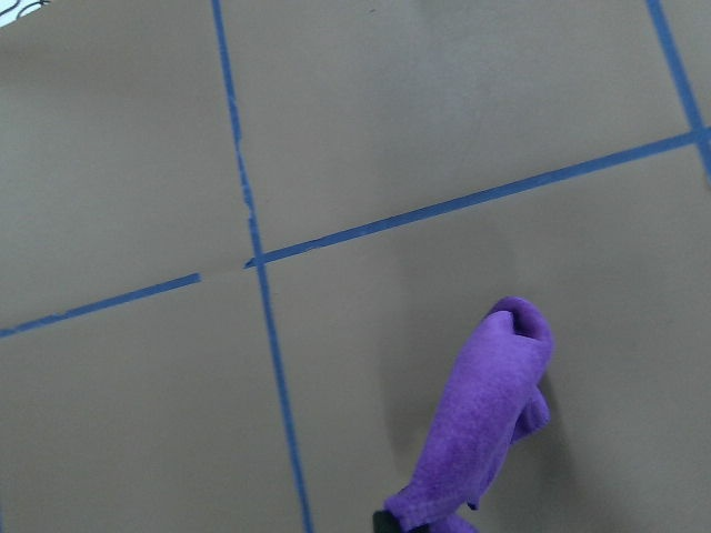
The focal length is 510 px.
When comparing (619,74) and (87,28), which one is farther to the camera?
(87,28)

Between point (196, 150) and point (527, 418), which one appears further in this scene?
point (196, 150)

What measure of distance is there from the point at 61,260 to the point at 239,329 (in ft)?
0.835

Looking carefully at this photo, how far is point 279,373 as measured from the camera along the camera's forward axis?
50.0cm

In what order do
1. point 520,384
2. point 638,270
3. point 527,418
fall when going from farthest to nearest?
point 638,270
point 527,418
point 520,384

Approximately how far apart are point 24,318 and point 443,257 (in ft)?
1.657

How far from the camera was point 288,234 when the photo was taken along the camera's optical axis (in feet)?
1.681

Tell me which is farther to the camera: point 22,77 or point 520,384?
point 22,77

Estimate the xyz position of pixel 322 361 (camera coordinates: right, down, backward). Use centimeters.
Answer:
(-3.2, 9.2, -48.7)

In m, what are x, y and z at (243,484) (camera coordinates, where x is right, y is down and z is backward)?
(-0.110, 0.214, -0.500)

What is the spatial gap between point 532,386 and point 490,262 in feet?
0.440

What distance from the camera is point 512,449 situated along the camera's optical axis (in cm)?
42.6

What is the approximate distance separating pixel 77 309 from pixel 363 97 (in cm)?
40.2

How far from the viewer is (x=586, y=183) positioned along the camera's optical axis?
429 mm

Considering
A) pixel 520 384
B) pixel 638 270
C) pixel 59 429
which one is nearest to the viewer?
pixel 520 384

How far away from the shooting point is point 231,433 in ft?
1.675

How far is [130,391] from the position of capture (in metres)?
0.555

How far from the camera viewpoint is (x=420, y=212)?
18.54 inches

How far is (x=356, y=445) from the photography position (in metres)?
0.468

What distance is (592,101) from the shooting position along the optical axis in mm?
434

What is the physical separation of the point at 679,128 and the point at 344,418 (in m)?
0.374

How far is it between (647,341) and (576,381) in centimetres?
6.2

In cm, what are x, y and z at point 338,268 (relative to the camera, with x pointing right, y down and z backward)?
(-1.8, 0.3, -49.2)
